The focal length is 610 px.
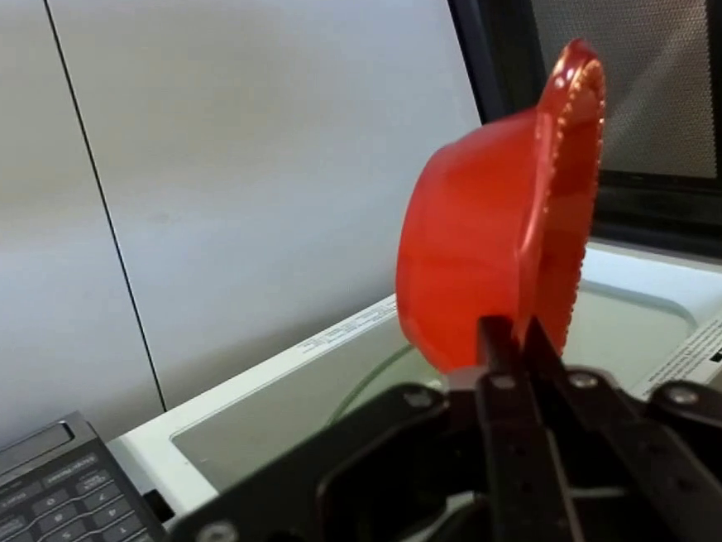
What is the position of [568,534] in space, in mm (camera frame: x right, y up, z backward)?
(26, -33, -74)

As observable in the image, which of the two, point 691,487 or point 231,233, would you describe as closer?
point 691,487

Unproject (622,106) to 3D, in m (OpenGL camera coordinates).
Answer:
(0.217, 0.137, -0.492)

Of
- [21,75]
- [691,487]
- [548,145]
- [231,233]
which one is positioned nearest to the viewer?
[691,487]

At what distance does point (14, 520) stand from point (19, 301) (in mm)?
133

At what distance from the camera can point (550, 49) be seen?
0.515 m

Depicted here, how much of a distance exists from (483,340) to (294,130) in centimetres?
36.9

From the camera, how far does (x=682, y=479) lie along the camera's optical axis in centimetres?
8.7

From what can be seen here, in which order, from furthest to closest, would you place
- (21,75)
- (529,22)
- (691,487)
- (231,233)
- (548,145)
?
(529,22)
(231,233)
(21,75)
(548,145)
(691,487)

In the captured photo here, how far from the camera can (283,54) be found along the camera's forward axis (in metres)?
0.468

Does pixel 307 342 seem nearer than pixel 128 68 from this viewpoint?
No

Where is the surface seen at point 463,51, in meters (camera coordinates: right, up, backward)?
(0.096, 0.204, -0.564)

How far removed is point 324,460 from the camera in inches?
4.01

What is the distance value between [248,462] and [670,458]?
0.404 m

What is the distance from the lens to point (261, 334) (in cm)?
50.6

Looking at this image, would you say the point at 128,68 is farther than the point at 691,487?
Yes

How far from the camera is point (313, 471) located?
0.099 meters

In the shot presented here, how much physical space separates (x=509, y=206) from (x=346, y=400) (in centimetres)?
34.5

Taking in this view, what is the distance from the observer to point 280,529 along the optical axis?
0.088 meters

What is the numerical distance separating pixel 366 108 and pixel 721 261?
32.2cm

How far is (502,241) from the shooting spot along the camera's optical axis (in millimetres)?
161

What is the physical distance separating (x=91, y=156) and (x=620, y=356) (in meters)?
0.505

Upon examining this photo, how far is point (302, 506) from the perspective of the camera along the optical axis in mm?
92
